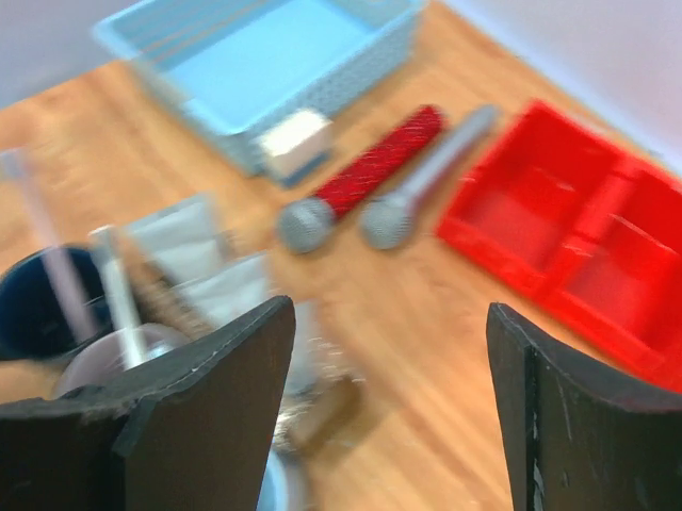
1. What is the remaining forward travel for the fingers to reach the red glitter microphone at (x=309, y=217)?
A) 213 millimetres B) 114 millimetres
A
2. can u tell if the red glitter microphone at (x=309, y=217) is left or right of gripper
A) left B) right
A
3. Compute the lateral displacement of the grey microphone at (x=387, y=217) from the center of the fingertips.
Left by 13 millimetres.
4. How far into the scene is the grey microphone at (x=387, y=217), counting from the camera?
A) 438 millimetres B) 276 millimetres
A
